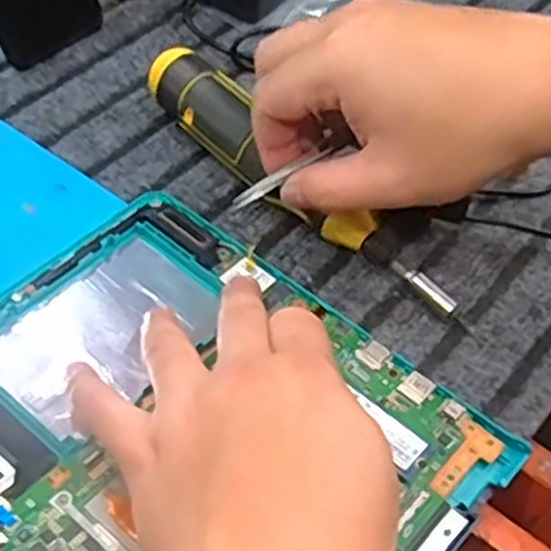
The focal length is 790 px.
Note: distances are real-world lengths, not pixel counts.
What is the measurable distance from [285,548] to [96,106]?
330mm

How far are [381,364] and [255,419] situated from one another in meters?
0.121

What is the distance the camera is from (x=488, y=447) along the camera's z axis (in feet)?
1.160

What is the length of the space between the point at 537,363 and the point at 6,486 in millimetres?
257

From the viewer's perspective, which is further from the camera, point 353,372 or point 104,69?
point 104,69

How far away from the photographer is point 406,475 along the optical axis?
33.7 cm

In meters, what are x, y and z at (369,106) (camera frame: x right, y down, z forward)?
(0.037, -0.068, 0.343)

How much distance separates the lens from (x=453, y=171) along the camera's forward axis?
0.344m

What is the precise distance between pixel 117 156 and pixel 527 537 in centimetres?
29.4

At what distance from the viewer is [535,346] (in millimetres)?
404

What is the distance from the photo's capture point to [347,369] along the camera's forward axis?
372 millimetres

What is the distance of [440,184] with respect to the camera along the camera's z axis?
347 mm

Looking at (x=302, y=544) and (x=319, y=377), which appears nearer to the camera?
(x=302, y=544)

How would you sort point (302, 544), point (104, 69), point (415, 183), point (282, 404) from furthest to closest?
point (104, 69) → point (415, 183) → point (282, 404) → point (302, 544)

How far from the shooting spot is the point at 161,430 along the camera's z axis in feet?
0.933

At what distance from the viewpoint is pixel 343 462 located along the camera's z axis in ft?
0.833

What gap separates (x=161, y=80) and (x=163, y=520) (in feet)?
0.943

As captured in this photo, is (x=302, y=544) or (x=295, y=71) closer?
(x=302, y=544)

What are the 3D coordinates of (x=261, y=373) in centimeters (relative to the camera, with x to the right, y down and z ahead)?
(-0.5, 3.6, 28.4)

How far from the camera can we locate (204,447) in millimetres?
264

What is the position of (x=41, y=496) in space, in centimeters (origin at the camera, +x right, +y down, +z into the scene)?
(-9.6, 9.0, 30.8)

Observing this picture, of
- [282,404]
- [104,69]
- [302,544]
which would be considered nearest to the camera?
[302,544]

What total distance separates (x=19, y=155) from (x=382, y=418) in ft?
0.816
